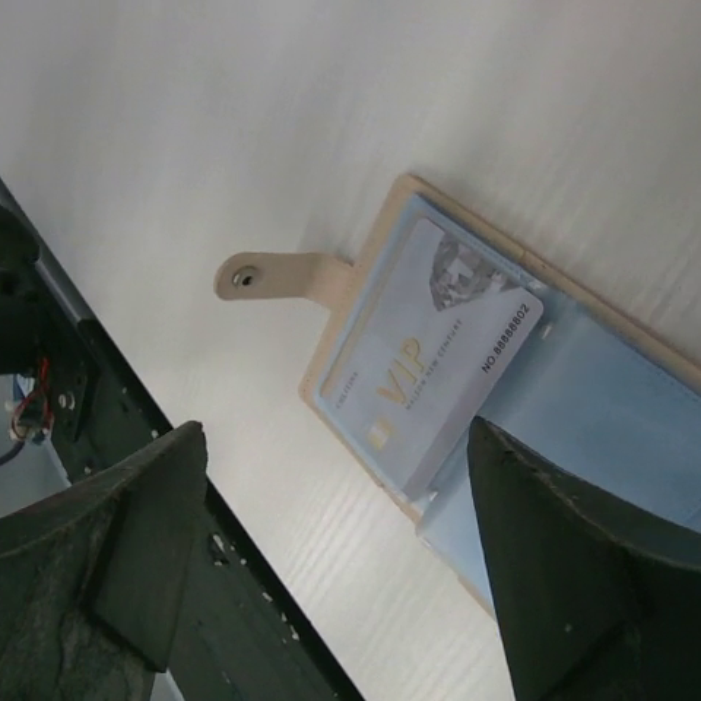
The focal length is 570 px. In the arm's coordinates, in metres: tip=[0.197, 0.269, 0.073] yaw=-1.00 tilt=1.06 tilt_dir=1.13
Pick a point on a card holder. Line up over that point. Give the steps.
Card holder: pixel (592, 390)
Where the gripper would land: (459, 411)
Error right in the picture: about 0.043 m
Error up in the picture: about 0.010 m
Picture right, in the arm's axes = (cos(yaw), sin(yaw)) = (cos(-1.00), sin(-1.00)) = (0.540, -0.841)
Picture up, in the arm's axes = (-sin(yaw), cos(yaw)) = (0.841, 0.540)
Move = error right * picture right + error up * picture up = 0.043 * (0.540, -0.841) + 0.010 * (0.841, 0.540) = (0.032, -0.031) m
New position = tip + move = (0.197, 0.269) + (0.032, -0.031) = (0.229, 0.238) m
Length of the move = sqrt(0.032^2 + (-0.031)^2) = 0.045 m
Lined up to begin with (within 0.02 m)? 0.045 >= 0.02, so no
